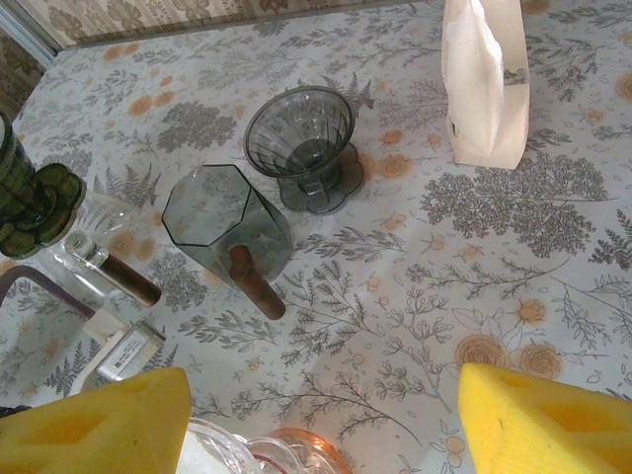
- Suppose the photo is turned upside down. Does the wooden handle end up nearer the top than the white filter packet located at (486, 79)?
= yes
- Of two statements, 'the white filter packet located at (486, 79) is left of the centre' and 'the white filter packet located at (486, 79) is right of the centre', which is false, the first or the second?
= the first
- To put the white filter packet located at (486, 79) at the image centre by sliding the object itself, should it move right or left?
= left
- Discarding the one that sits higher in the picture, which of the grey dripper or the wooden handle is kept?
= the wooden handle
